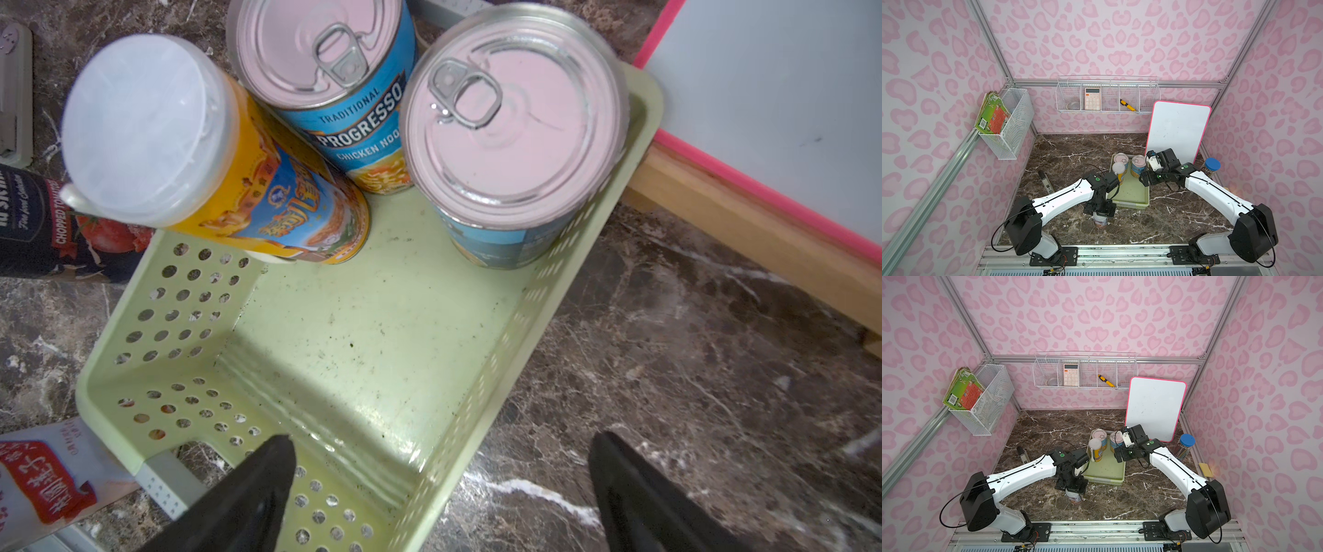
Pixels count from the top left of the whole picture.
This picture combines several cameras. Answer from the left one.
Measured against the white cap at pixel [215, 167] and the light-green basket at pixel [373, 334], the gripper tips sit closer to the white cap.
